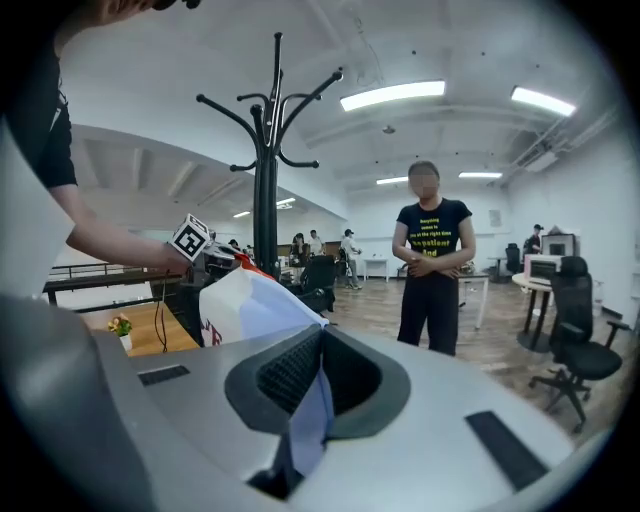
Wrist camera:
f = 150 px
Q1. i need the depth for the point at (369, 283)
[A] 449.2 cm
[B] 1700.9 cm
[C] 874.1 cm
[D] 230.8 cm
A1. [A]

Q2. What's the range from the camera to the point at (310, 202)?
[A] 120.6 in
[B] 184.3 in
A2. [A]

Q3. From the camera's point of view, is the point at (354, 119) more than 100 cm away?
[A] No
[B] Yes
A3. [B]

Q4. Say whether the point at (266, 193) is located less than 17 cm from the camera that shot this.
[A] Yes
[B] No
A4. [B]

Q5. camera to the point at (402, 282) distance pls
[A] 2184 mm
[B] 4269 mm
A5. [B]

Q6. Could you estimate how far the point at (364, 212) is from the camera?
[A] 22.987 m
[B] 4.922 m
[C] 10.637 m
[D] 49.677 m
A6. [B]

